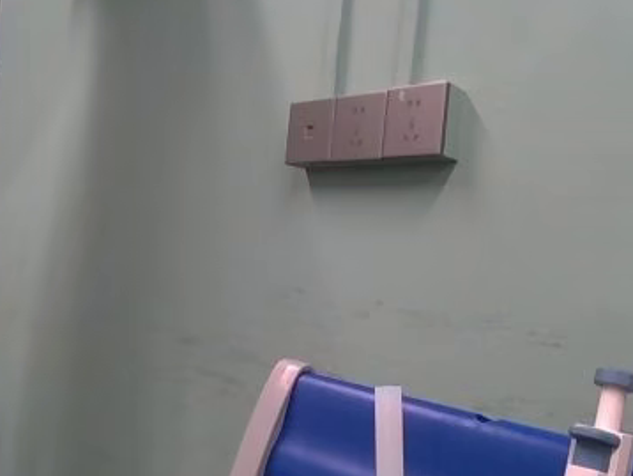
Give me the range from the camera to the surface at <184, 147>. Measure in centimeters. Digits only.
122.3
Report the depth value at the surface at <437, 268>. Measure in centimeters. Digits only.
82.3
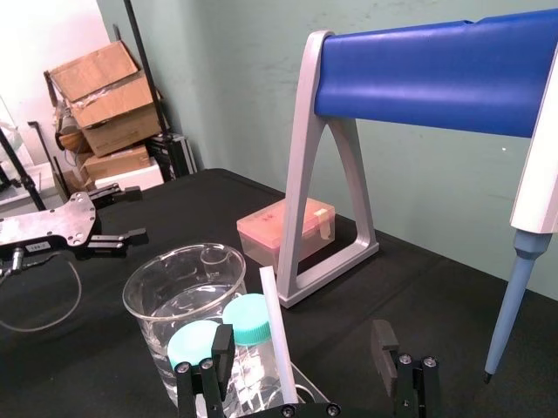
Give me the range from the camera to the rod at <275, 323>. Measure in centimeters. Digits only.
16.3
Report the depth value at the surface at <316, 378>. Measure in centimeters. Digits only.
30.6
